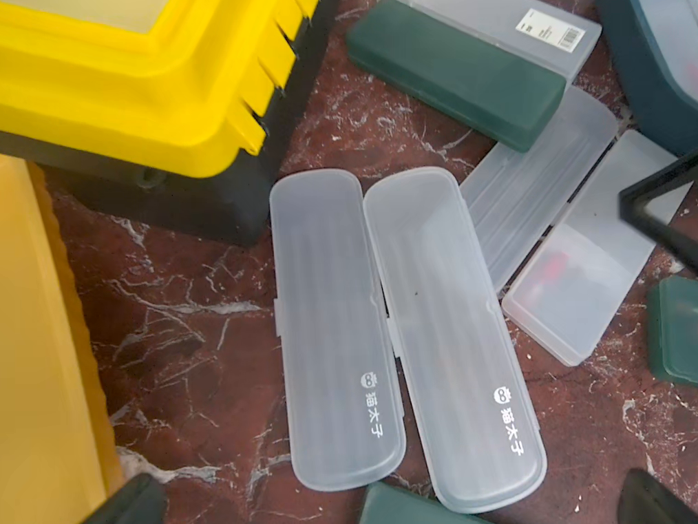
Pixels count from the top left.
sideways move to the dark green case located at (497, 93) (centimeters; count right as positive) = 9.2
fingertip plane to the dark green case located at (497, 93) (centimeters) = 33.5
